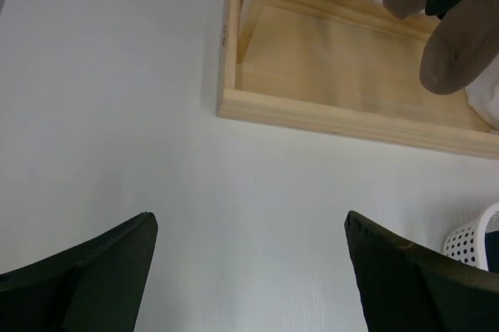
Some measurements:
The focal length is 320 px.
Suppose the right side of the image were blacked out. Would the tan sock near 468,39 be hidden? -> yes
If every pixel's y were replaced by height minus y, which side would the white basket near 465,247 land on, left or right? -> right
Which side of the image has the tan sock near 468,39 in it, left or right? -> right
